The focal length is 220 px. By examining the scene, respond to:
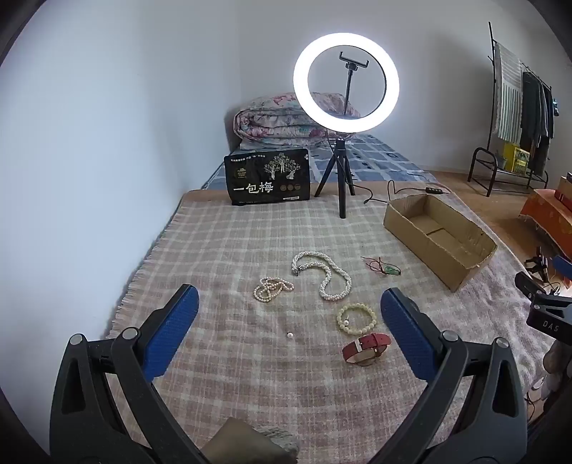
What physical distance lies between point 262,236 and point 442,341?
0.449m

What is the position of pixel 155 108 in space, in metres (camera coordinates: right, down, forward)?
(-0.361, -0.322, 0.462)

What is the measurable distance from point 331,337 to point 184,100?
2.643 feet

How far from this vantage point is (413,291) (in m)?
0.331

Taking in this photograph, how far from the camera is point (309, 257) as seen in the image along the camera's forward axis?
0.430 meters

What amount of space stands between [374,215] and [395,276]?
216 millimetres

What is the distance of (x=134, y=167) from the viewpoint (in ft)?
1.345

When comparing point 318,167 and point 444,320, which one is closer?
point 444,320

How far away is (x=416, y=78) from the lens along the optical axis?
1297 mm

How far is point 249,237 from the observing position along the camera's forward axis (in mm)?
488

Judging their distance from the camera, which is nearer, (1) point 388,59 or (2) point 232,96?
(1) point 388,59

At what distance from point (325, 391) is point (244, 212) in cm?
46.8

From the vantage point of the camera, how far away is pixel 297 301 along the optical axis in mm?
341

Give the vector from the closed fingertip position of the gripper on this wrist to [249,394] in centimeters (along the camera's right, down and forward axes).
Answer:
(-4.8, 17.9, 8.5)

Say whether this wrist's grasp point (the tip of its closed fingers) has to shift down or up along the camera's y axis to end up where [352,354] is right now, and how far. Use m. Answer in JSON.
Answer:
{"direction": "down", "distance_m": 0.121}

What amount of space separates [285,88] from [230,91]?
0.469 metres

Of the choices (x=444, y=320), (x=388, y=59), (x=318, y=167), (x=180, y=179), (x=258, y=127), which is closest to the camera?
(x=444, y=320)

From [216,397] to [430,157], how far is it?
7.346 feet

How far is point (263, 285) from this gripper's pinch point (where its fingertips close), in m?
0.250

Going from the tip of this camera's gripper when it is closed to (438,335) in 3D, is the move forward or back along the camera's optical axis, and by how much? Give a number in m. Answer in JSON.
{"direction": "back", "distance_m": 0.070}

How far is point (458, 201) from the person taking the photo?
1.912 ft

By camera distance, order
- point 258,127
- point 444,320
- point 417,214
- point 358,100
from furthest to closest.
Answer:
point 358,100 > point 258,127 > point 417,214 > point 444,320

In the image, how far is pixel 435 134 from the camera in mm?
1558

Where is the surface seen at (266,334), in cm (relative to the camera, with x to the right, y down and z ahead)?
(-3.0, 16.0, 29.3)

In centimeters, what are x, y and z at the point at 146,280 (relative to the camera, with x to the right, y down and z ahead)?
(-28.5, 11.1, 37.1)

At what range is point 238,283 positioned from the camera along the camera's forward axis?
374 millimetres
